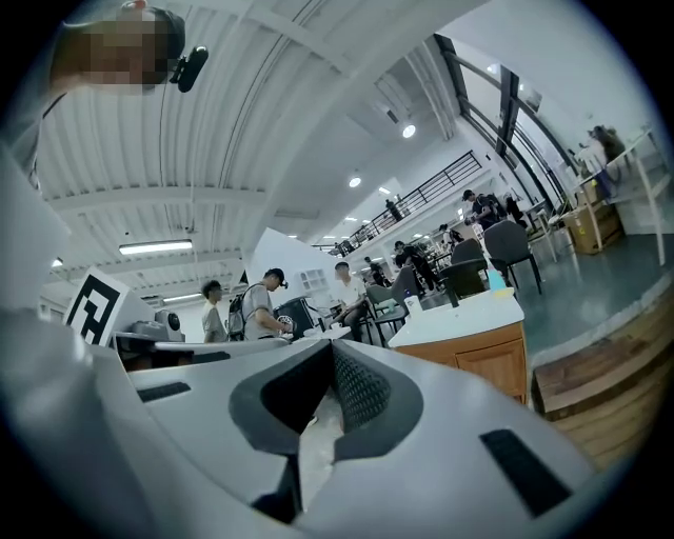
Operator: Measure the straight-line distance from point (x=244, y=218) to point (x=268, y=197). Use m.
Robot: 0.80 m
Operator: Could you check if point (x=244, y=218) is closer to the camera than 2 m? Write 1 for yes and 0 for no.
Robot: 0
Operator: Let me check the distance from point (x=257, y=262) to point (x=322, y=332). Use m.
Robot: 2.54 m
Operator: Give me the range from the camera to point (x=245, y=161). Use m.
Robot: 1.54 m
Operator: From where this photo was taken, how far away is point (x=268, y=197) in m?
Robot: 2.05 m
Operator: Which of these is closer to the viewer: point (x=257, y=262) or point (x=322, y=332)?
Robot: point (x=322, y=332)
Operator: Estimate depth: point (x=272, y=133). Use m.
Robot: 1.33 m
